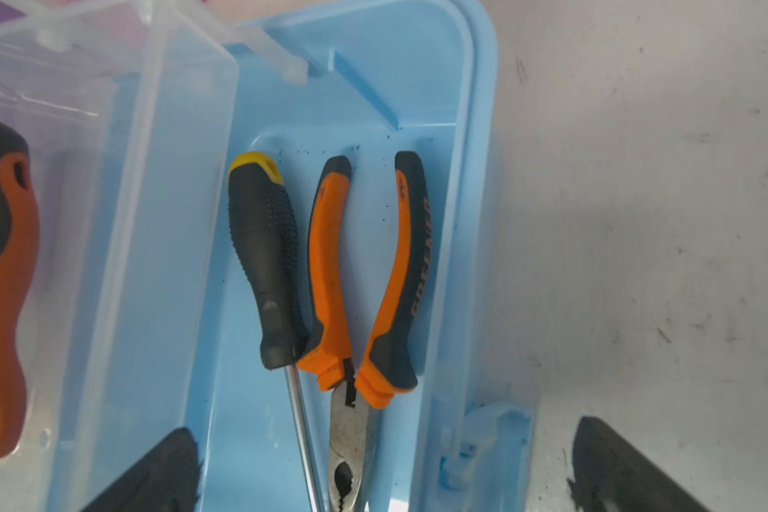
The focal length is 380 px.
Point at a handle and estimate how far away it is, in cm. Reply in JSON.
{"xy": [261, 215], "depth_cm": 17.9}
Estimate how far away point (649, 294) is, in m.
0.131
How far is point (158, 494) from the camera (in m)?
0.078
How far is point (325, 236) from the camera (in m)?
0.171
